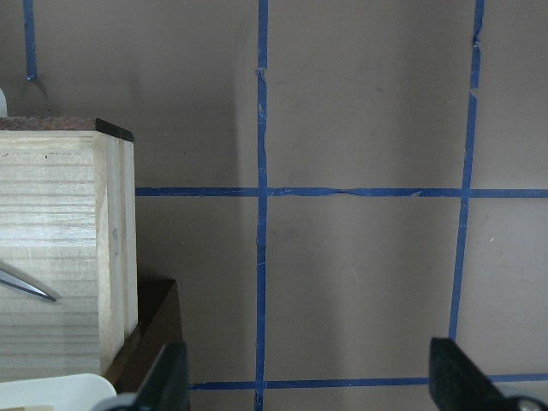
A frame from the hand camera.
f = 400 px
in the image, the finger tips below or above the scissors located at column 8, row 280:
below
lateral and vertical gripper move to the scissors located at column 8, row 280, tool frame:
left: 23.4 centimeters / down: 2.3 centimeters
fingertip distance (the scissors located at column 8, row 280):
28.8 centimeters
